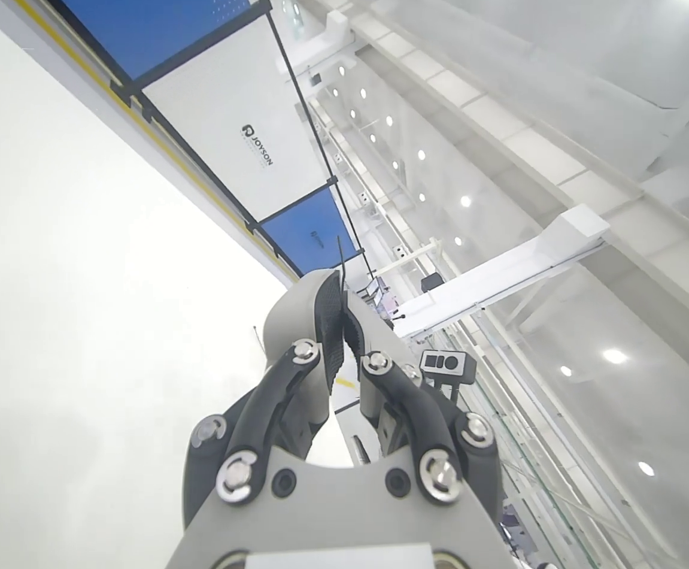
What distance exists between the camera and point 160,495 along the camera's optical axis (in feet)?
0.635

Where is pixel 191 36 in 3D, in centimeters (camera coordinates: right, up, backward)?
(-90.7, 146.5, -157.2)

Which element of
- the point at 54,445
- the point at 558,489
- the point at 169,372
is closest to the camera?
the point at 54,445

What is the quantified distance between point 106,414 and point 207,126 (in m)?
2.285

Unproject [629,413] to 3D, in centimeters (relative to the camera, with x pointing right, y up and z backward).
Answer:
(360.7, -162.3, -335.4)

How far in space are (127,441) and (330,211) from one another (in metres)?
3.082

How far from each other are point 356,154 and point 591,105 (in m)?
4.493

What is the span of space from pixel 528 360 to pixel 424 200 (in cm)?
360.2

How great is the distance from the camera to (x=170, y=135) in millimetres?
1938

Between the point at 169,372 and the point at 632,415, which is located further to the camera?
the point at 632,415

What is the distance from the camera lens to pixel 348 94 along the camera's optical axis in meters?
6.445

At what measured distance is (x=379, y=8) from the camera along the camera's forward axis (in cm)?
469.2

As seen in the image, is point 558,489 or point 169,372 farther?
point 558,489

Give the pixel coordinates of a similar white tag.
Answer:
[340, 568]

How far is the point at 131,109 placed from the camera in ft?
5.494

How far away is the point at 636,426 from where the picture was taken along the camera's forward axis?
10.837 ft

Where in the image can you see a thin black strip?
(340, 255)

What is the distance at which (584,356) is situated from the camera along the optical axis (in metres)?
3.759

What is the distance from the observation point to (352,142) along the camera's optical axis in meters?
6.528
